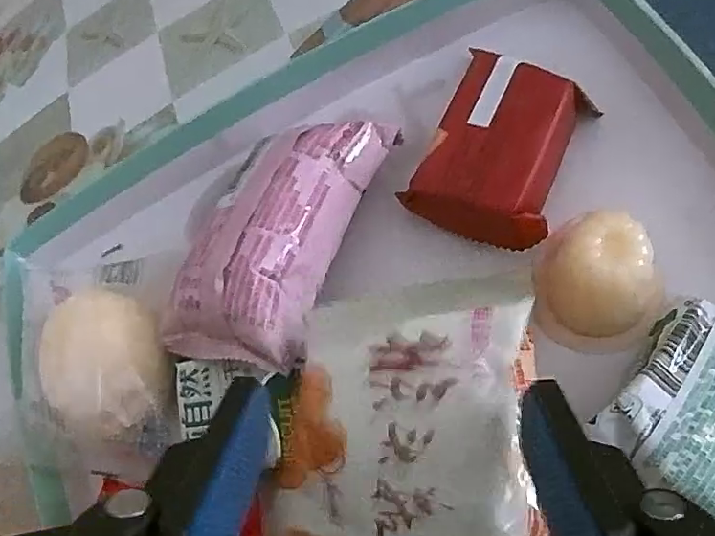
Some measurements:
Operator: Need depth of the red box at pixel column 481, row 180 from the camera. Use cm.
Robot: Roughly 19.2cm
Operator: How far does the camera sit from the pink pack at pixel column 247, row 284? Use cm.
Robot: Roughly 17.1cm
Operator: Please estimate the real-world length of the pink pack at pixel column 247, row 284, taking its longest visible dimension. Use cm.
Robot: Roughly 8.7cm
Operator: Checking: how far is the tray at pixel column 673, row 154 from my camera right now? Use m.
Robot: Roughly 0.205m
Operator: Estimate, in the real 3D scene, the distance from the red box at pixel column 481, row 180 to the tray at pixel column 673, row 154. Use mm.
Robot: Roughly 80mm
